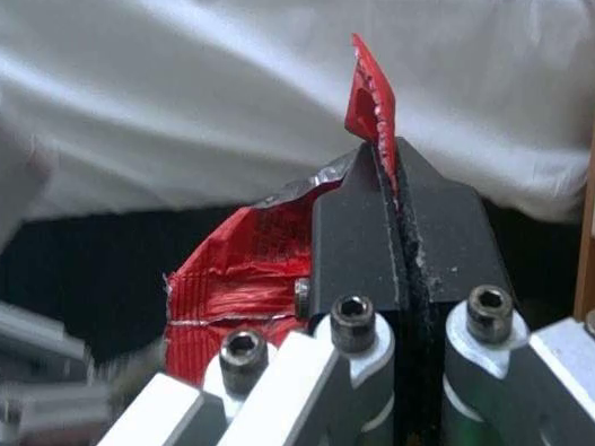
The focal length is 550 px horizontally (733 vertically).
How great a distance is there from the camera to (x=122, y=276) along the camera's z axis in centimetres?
54.7

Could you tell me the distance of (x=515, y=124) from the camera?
0.651 meters

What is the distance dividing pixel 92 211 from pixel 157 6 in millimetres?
155

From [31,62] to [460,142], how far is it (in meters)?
0.441

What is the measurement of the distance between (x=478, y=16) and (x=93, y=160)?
17.09 inches

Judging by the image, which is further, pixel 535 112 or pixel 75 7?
pixel 535 112

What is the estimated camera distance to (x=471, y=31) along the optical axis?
619 millimetres

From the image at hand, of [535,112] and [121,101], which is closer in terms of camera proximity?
[121,101]

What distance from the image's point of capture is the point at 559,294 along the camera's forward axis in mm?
831

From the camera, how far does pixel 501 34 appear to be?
0.629 meters

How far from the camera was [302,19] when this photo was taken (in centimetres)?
56.3

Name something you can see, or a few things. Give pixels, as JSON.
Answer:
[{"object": "crumpled red foil wrapper", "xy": [245, 287]}]

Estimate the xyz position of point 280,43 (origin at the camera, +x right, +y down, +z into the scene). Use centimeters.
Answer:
(-1.7, -13.8, 55.7)

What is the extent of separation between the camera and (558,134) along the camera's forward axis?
0.671 m

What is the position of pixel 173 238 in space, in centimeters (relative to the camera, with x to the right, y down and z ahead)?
(-12.2, 1.1, 55.8)

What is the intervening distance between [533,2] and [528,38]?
3.5 centimetres

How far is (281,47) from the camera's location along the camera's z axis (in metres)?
0.558
